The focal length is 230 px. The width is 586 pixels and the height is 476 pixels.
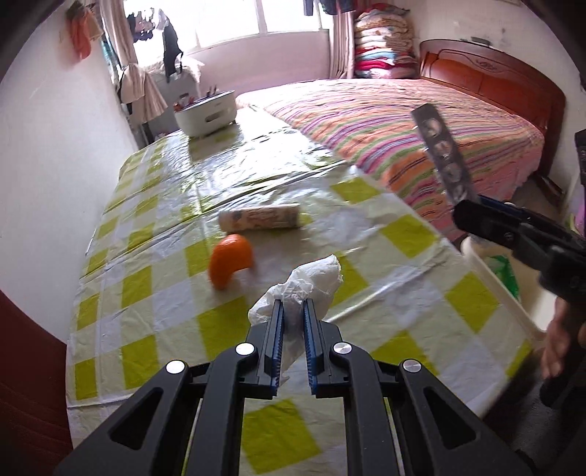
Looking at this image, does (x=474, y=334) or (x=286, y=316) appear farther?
(x=474, y=334)

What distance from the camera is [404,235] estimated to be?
0.24m

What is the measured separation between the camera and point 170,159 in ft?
1.80

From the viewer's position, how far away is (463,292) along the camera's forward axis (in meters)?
0.18

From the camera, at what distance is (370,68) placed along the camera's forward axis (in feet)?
6.16

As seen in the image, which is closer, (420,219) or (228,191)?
(420,219)

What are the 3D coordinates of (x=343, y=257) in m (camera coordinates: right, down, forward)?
(0.053, 0.009, 0.235)

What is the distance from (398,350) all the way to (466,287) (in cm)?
10.7

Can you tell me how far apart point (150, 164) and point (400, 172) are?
694 mm

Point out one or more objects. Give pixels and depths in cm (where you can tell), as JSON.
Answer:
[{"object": "crumpled white tissue", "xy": [315, 278], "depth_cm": 13.0}, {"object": "checked tablecloth", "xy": [410, 234], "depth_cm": 24.3}, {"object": "blister pack", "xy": [441, 153], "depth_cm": 10.4}, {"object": "bin", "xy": [491, 278]}, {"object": "white pot", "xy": [207, 112], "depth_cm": 56.6}]

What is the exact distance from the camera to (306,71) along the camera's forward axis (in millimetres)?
2177

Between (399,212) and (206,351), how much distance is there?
0.28 metres

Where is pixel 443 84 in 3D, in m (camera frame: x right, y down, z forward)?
(1.492, -1.634, 1.390)

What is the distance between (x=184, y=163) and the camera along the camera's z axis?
50.0 cm

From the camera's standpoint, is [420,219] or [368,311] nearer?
[368,311]

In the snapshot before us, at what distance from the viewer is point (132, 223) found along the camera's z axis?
349 millimetres

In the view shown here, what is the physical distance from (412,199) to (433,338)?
0.967 feet

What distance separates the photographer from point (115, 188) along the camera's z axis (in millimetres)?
507
